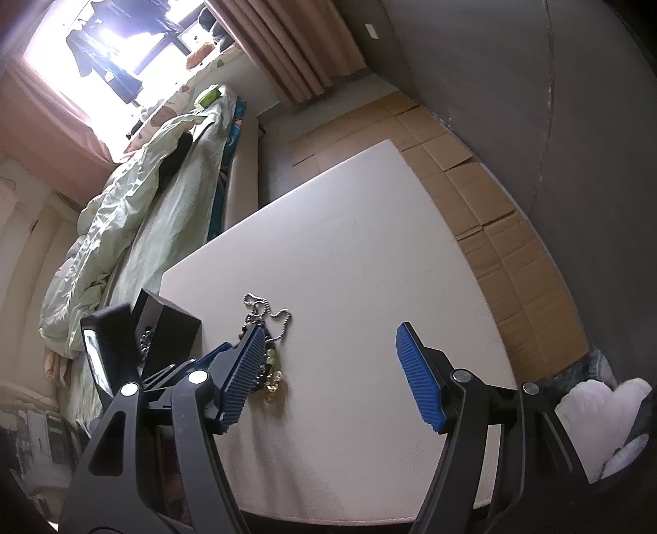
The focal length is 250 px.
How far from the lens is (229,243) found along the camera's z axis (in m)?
0.332

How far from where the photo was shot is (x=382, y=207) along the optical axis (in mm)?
235

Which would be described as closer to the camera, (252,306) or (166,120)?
(252,306)

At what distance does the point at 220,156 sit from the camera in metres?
0.811

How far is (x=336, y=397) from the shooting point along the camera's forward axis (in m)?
0.177

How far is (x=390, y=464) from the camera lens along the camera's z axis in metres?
0.132

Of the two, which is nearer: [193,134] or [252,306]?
[252,306]

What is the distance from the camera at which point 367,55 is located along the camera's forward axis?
1.137 m

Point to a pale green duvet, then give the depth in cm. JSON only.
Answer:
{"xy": [136, 214], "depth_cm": 61.1}

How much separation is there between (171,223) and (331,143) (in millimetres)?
847

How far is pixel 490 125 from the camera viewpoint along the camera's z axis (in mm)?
507

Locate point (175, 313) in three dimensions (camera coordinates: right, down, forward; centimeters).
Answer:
(-18.6, 6.0, 26.2)

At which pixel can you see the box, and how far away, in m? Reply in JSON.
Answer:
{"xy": [173, 329], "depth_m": 0.259}

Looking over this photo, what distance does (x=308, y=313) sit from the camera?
225mm

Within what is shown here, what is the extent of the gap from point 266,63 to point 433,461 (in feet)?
5.588

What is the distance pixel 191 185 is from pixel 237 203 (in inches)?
8.55

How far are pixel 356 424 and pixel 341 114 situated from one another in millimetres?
1379

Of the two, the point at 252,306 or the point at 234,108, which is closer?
the point at 252,306

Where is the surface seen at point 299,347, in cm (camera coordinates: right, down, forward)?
(-2.6, 7.4, 21.3)
